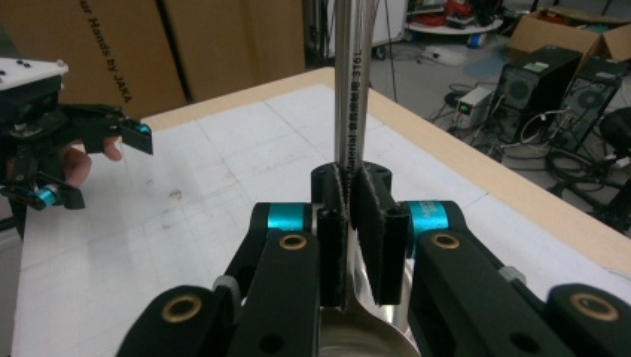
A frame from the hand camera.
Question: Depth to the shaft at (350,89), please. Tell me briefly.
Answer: It's 9 cm away.

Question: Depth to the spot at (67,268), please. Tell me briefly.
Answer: It's 34 cm away.

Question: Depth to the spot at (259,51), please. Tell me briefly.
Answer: It's 200 cm away.

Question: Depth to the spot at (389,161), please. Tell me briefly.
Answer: It's 45 cm away.

